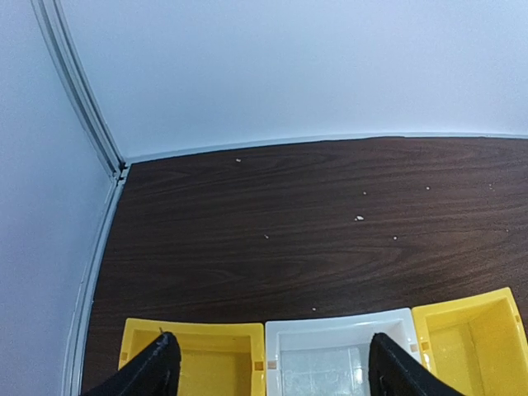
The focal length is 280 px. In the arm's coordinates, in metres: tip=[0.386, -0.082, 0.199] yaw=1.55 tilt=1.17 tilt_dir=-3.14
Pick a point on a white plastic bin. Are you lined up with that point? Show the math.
White plastic bin: at (316, 356)
Spot straight below the gripper: (281, 382)
Offset right in the image ≈ 0.034 m
Offset up in the image ≈ 0.034 m
Image right, in the arm's axes = (cos(yaw), sin(yaw)) = (cos(1.55), sin(1.55)) = (0.021, 1.000)
Image up, in the arm's axes = (-sin(yaw), cos(yaw)) = (-1.000, 0.021)
Move = offset right · image right + offset up · image up = 0.034 · (0.021, 1.000) + 0.034 · (-1.000, 0.021) = (-0.033, 0.035) m
New position = tip + move = (0.386, -0.082) + (-0.033, 0.035) = (0.353, -0.047) m
Distance to move = √((-0.033)² + 0.035²) = 0.048 m
Lined up (within 0.02 m)? 0.048 ≥ 0.02, so no
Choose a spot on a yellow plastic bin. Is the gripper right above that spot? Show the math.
Yellow plastic bin: at (472, 337)
Spot straight below the gripper: (281, 382)
Offset right in the image ≈ 0.221 m
Offset up in the image ≈ 0.028 m
Image right, in the arm's axes = (cos(yaw), sin(yaw)) = (cos(1.55), sin(1.55)) = (0.021, 1.000)
Image up, in the arm's axes = (-sin(yaw), cos(yaw)) = (-1.000, 0.021)
Move = offset right · image right + offset up · image up = 0.221 · (0.021, 1.000) + 0.028 · (-1.000, 0.021) = (-0.023, 0.222) m
New position = tip + move = (0.386, -0.082) + (-0.023, 0.222) = (0.363, 0.140) m
Distance to move = √((-0.023)² + 0.222²) = 0.223 m
Lined up (within 0.02 m)? 0.223 ≥ 0.02, so no
